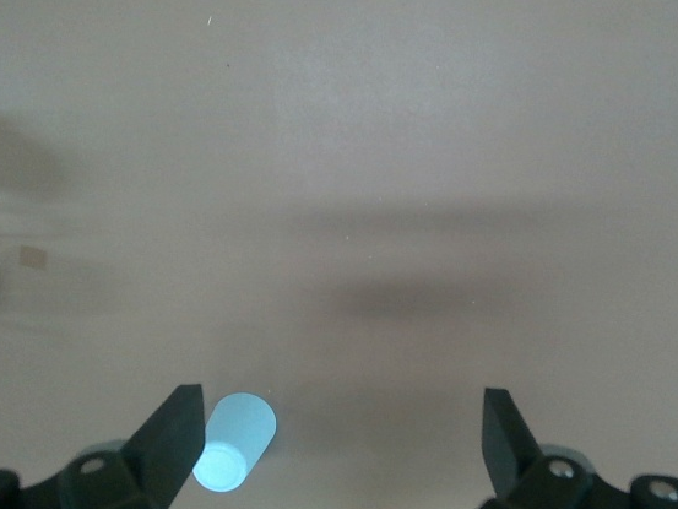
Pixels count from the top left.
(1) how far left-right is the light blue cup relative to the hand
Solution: left by 5.2 in
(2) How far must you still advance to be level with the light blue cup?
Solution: 12.5 in
